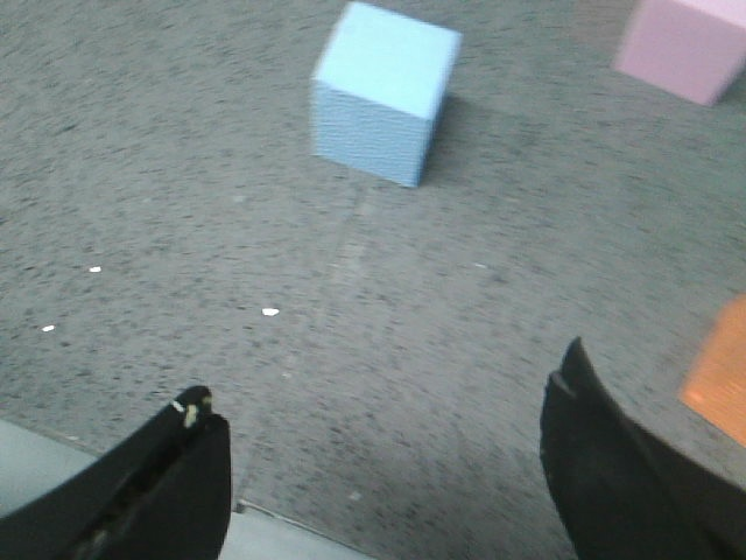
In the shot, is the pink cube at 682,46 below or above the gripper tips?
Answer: In the shot, the pink cube at 682,46 is above the gripper tips.
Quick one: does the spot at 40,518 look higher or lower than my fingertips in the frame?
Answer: The spot at 40,518 is lower in the frame.
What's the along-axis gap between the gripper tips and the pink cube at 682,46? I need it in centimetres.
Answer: 27.3 cm from the fingertips.
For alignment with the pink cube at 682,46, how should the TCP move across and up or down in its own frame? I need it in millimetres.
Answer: It's 182 mm to the right and 73 mm up.
